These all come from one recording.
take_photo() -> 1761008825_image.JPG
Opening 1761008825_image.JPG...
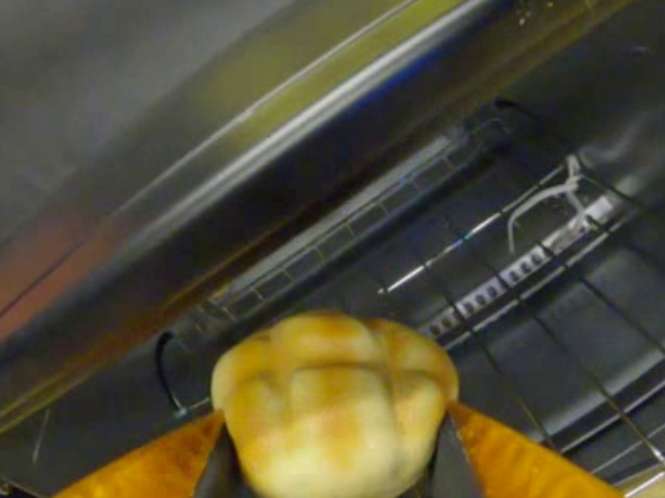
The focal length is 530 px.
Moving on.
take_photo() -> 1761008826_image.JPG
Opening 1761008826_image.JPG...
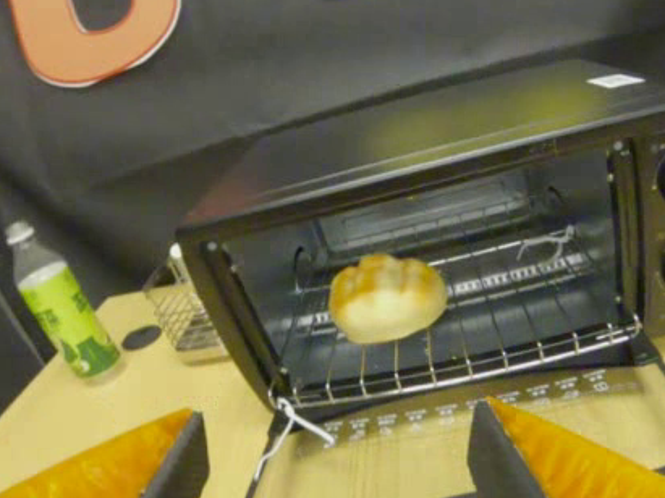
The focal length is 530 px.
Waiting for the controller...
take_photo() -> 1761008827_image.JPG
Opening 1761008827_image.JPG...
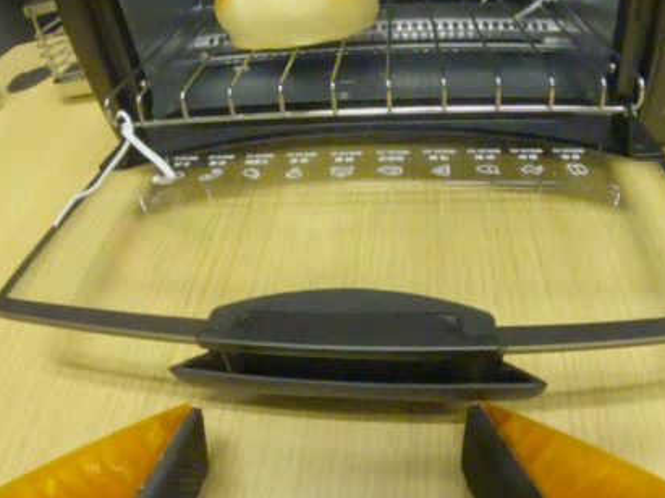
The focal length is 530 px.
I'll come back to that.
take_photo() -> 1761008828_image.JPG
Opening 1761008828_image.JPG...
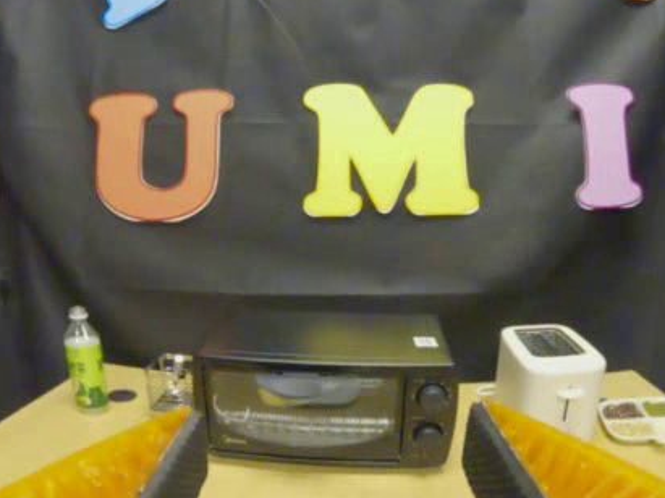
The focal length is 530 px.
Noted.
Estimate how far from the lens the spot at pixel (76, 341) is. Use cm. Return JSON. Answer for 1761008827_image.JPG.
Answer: {"result_cm": 20.7}
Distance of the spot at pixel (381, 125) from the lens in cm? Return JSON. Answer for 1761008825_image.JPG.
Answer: {"result_cm": 7.6}
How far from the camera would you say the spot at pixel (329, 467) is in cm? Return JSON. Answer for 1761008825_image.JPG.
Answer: {"result_cm": 11.6}
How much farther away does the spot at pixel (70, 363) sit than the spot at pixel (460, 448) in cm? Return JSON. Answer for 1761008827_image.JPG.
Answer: {"result_cm": 4.5}
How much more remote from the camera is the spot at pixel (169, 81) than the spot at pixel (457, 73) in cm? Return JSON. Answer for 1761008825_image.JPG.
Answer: {"result_cm": 35.5}
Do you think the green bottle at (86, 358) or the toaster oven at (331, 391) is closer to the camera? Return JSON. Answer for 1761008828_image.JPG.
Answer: {"result": "toaster oven"}
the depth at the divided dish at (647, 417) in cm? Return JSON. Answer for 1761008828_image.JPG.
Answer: {"result_cm": 68.1}
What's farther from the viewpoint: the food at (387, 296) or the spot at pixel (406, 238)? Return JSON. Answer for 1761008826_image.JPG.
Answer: {"result": "spot at pixel (406, 238)"}
